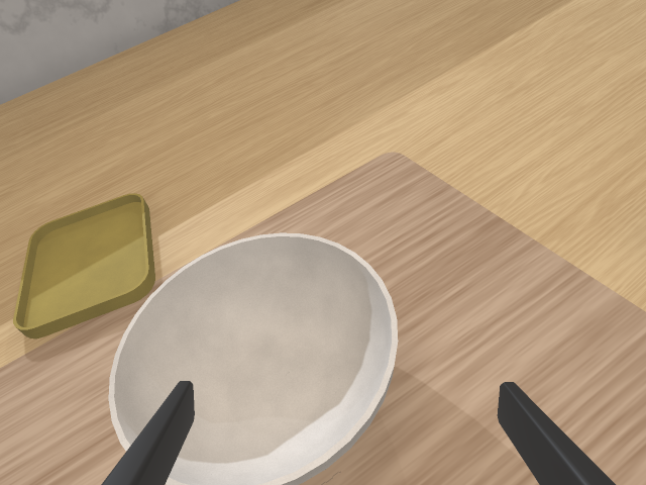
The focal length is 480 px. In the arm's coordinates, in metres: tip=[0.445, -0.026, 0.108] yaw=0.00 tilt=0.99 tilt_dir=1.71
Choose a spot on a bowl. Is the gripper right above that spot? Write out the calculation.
Bowl: at (260, 359)
Going straight down, the gripper lands: below the picture
Error right in the picture: about -0.070 m
Error up in the picture: about 0.087 m
Picture right, in the arm's axes = (cos(yaw), sin(yaw)) = (cos(0.00), sin(0.00)) = (1.000, 0.000)
Picture up, in the arm's axes = (-sin(yaw), cos(yaw)) = (0.000, 1.000)
Move = error right * picture right + error up * picture up = -0.070 * (1.000, 0.000) + 0.087 * (0.000, 1.000) = (-0.070, 0.087) m
Goal = tip + move = (0.445, -0.026) + (-0.070, 0.087) = (0.375, 0.061) m
Distance to move = sqrt((-0.070)^2 + 0.087^2) = 0.112 m
Lined up (within 0.02 m)? 0.112 >= 0.02, so no
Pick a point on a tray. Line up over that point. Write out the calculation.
Tray: at (86, 266)
Going straight down, the gripper lands: below the picture
Error right in the picture: about -0.233 m
Error up in the picture: about 0.196 m
Picture right, in the arm's axes = (cos(yaw), sin(yaw)) = (cos(0.00), sin(0.00)) = (1.000, 0.000)
Picture up, in the arm's axes = (-sin(yaw), cos(yaw)) = (0.000, 1.000)
Move = error right * picture right + error up * picture up = -0.233 * (1.000, 0.000) + 0.196 * (0.000, 1.000) = (-0.233, 0.196) m
Goal = tip + move = (0.445, -0.026) + (-0.233, 0.196) = (0.212, 0.170) m
Distance to move = sqrt((-0.233)^2 + 0.196^2) = 0.304 m
Lined up already (within 0.02 m)? 0.304 >= 0.02, so no
